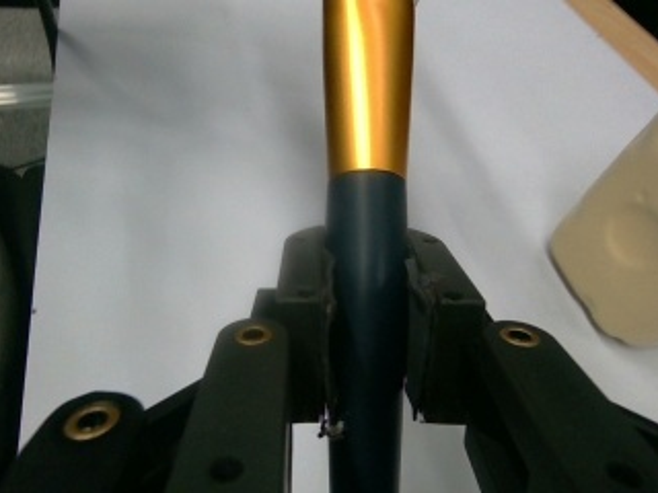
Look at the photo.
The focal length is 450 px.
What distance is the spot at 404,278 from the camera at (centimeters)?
9.4 cm.
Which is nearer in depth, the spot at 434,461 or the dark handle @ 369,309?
The dark handle @ 369,309.
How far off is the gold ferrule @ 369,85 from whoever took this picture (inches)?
3.7 in.
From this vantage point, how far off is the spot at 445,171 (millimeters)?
320 mm.
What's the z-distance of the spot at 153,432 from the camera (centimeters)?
6.3 cm.
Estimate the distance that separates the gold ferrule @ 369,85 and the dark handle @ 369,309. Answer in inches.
1.9 in.
